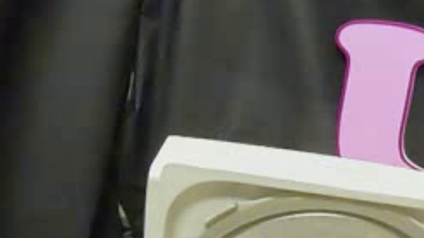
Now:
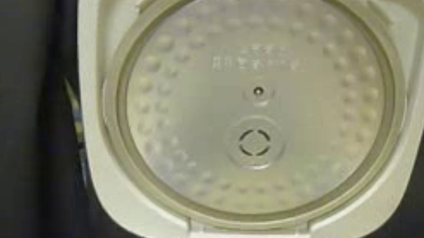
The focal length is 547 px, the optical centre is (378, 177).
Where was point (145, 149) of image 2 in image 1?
out of view
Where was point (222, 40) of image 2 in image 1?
out of view
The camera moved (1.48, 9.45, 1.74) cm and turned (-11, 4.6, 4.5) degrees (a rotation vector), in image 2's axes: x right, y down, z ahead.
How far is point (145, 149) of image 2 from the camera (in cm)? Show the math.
Same point in image 1: out of view, so can't triangulate
Depth by eye ≈ 34.1 cm
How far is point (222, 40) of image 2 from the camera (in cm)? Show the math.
Same point in image 1: out of view, so can't triangulate
Depth by eye ≈ 31.5 cm
